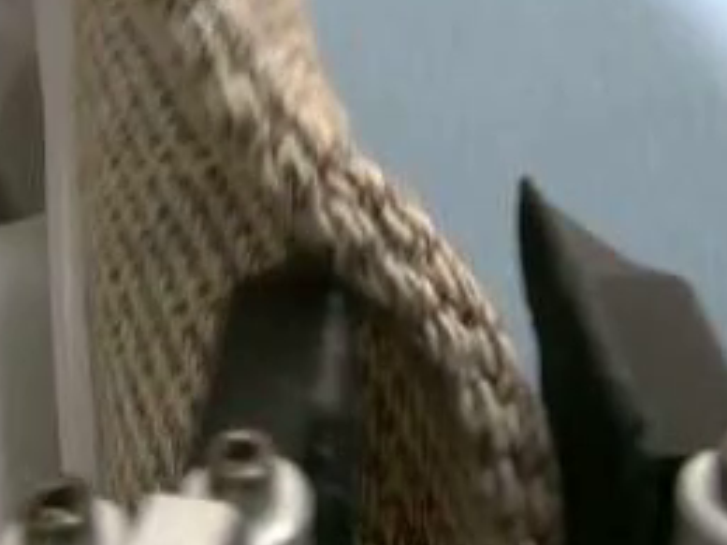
What's the camera's distance to point (585, 43)? Round it. In camera coordinates, point (585, 43) has a depth of 58 centimetres.
How far away does point (621, 26) sit from the point where this was shot? Round it. Seen from the camera, point (621, 26) lies at a depth of 58 centimetres.
So how far away from us is point (624, 105) in this picture? Round it. Seen from the camera, point (624, 105) lies at a depth of 57 centimetres.
Give the depth of point (666, 161) relative to the camera. Round it. Looking through the camera, point (666, 161) is about 55 centimetres away.
How far back from the lens is point (495, 91)? Round it. The z-distance from the camera to point (495, 91) is 60 centimetres.
At what distance from the camera does point (506, 136) appear? Round it. The z-distance from the camera to point (506, 136) is 59 centimetres.
i need the depth for point (647, 175)
Round it. Point (647, 175) lies at roughly 55 centimetres from the camera.
how far away is point (506, 136) from point (585, 43)
Round it. The distance from point (585, 43) to point (506, 136) is 7 centimetres.
